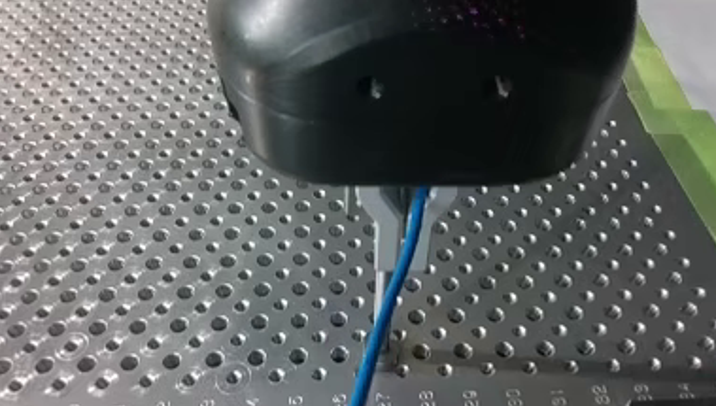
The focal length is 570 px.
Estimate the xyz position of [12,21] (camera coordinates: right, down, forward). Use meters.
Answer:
(-0.290, -0.152, 0.489)

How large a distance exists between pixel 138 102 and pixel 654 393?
36.6 centimetres

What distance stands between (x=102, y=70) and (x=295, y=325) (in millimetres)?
274

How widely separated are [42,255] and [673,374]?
0.330 meters

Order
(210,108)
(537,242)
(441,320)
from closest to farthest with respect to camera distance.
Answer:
(441,320)
(537,242)
(210,108)

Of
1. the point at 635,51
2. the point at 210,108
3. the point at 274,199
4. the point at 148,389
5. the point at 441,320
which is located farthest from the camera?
the point at 635,51

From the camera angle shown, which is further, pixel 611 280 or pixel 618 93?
pixel 618 93

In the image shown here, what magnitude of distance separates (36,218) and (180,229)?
85 mm

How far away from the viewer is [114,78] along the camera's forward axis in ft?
1.422

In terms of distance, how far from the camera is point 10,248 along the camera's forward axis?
1.052 feet

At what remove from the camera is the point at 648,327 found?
11.30 inches

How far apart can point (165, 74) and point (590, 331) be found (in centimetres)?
34.2

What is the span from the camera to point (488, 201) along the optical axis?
1.140ft

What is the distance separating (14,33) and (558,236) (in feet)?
1.481

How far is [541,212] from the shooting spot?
341 millimetres

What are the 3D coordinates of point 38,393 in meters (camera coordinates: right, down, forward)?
(-0.146, 0.088, 0.260)

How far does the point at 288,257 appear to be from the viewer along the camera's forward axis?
0.317m

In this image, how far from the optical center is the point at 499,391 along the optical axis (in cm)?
26.3

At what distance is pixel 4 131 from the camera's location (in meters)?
0.392

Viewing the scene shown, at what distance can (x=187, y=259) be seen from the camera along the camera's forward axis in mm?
317

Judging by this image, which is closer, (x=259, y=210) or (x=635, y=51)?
(x=259, y=210)

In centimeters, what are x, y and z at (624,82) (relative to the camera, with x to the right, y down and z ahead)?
(19.8, -9.0, 43.4)

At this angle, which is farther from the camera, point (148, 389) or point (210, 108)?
point (210, 108)
